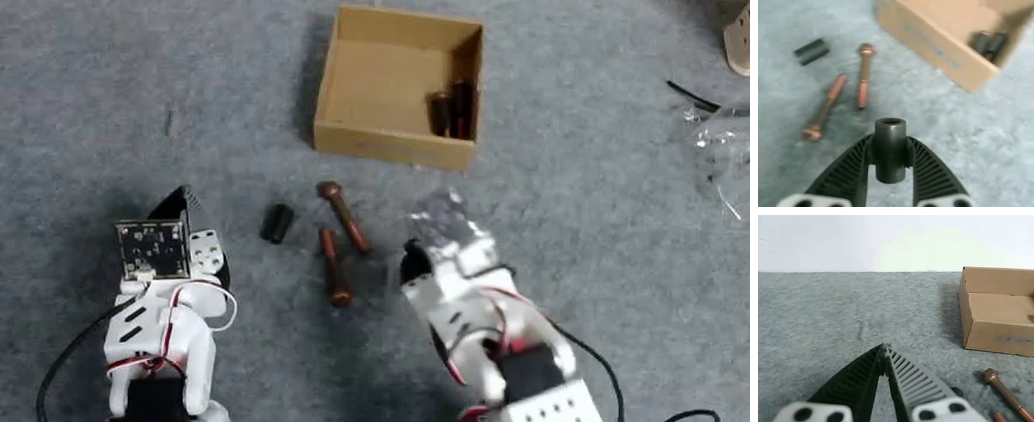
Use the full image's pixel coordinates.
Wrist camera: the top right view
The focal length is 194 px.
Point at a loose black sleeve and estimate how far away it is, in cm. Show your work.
Location: (811, 51)
Opposite edges: (798, 58), (827, 44)
Apparent size = sqrt((827 - 798)**2 + (58 - 44)**2) = 32 px
Physical size ~ 3.4 cm
Distance from the camera = focal length * physical size / apparent size = 194 * 3.4 / 32 = 20.6 cm
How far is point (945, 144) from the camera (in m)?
0.21
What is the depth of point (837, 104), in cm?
20.4
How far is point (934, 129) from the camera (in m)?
0.21
